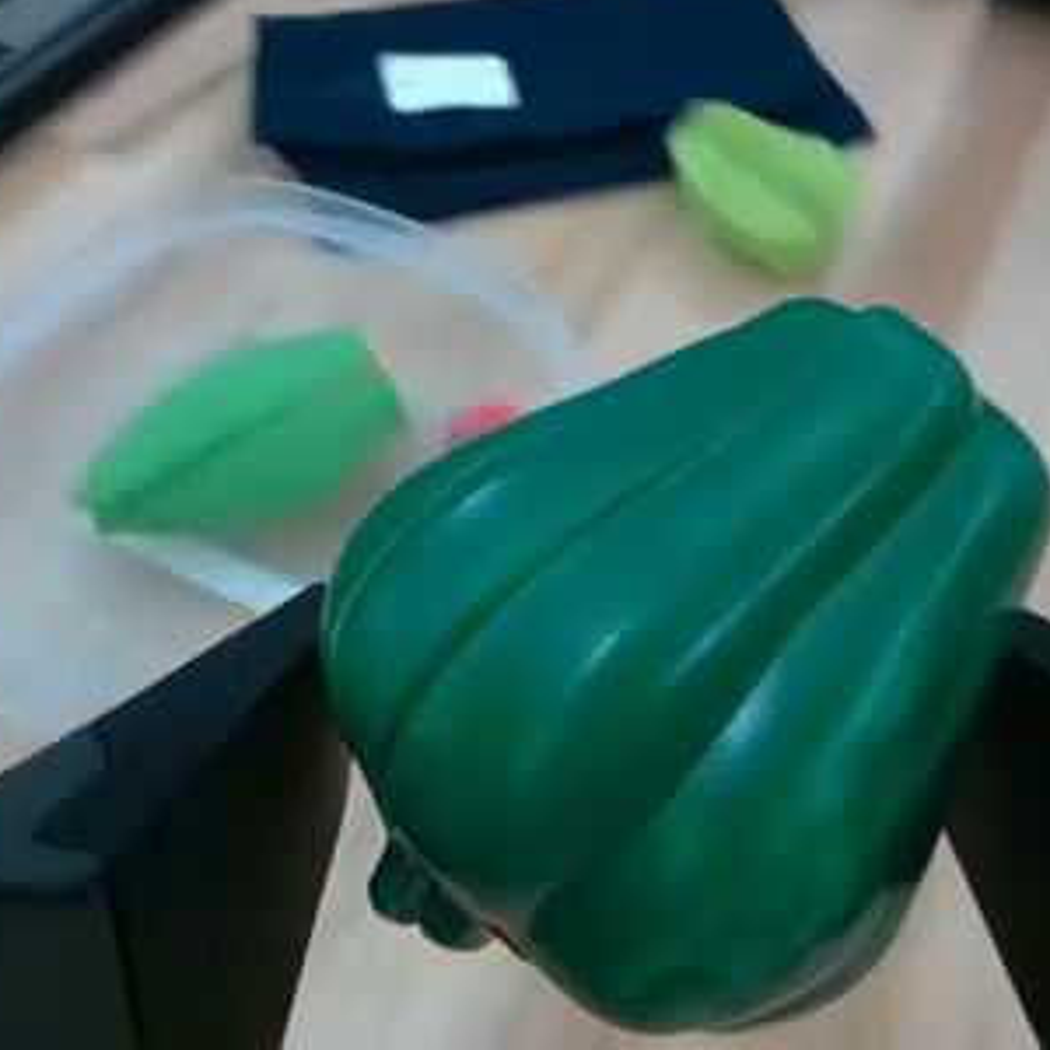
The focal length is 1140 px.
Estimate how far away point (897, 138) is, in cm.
45.7
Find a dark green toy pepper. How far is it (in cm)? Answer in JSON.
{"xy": [684, 663], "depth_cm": 7.3}
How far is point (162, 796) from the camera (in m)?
0.065
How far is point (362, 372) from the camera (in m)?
0.311
